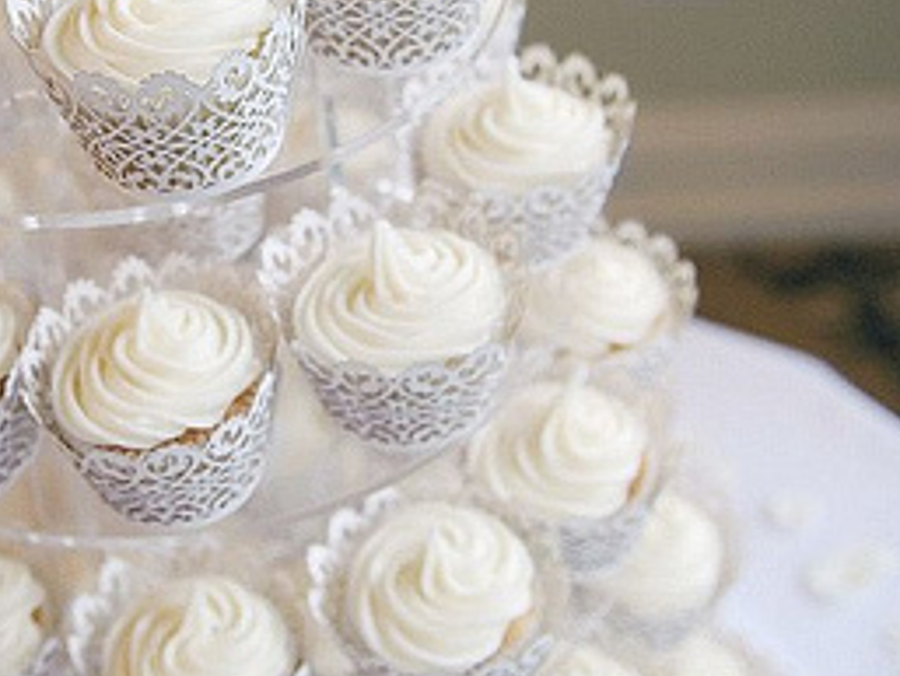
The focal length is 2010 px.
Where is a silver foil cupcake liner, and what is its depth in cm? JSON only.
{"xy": [166, 103], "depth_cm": 55.4}
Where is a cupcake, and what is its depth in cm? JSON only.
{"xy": [166, 54], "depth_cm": 56.4}
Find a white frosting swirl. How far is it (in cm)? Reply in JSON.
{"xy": [159, 15], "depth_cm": 57.0}
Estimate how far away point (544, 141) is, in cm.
70.5
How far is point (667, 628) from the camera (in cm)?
76.2
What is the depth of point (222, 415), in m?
0.607
